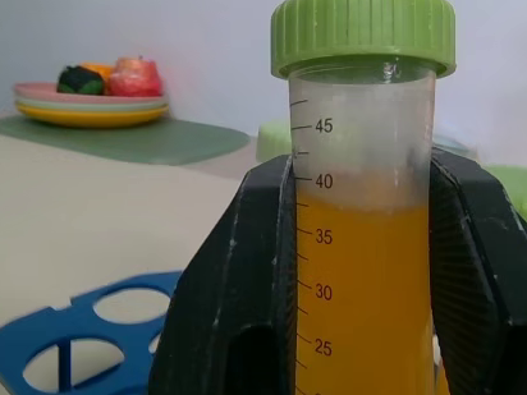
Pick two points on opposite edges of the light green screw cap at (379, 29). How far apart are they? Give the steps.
Actual size ≈ 3.2 cm
Edge pixels: (271, 31), (454, 29)
Size in pixels = sqrt((454 - 271)^2 + (31 - 29)^2) = 183 px
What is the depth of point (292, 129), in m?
0.097
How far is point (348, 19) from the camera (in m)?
0.081
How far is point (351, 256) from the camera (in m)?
0.087
